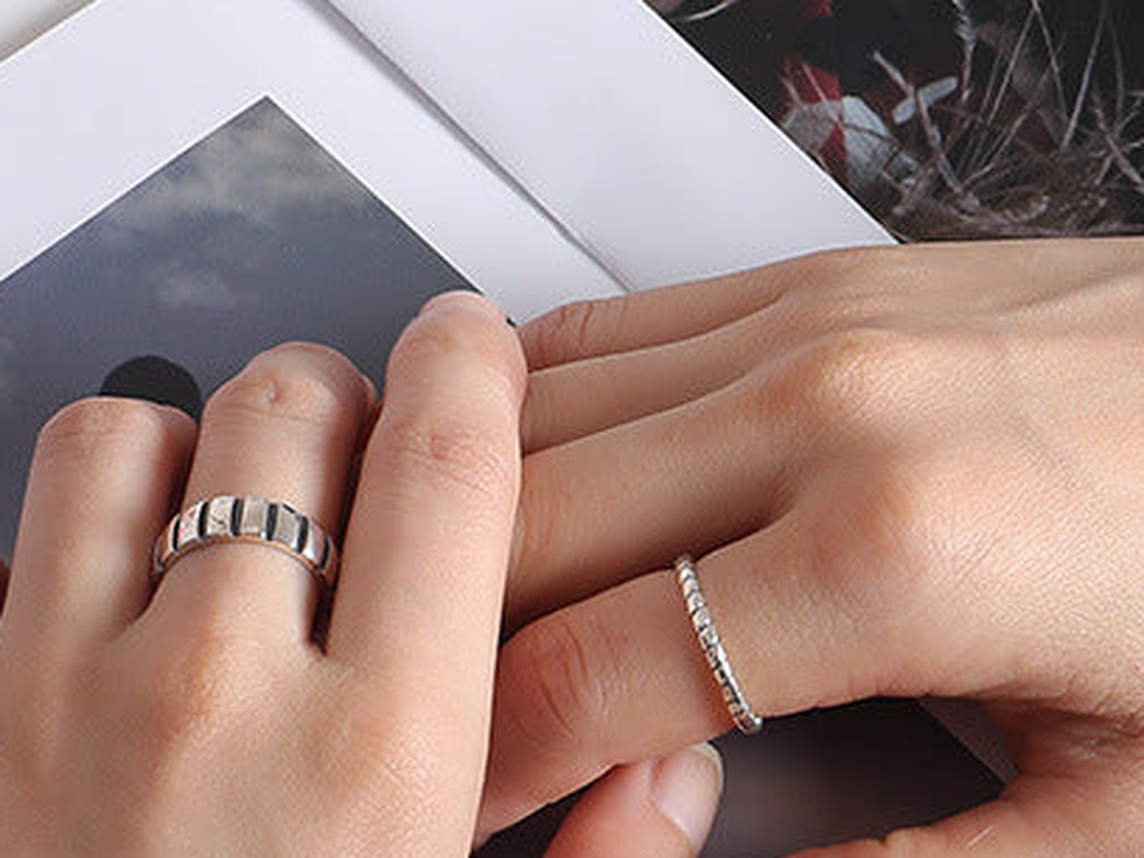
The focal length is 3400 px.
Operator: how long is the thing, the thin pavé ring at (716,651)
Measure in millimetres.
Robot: I'd guess 20 mm.
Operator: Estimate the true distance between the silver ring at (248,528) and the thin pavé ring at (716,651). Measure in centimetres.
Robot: About 5 cm apart.
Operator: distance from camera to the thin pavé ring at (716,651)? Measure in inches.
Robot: Roughly 14 in from the viewpoint.
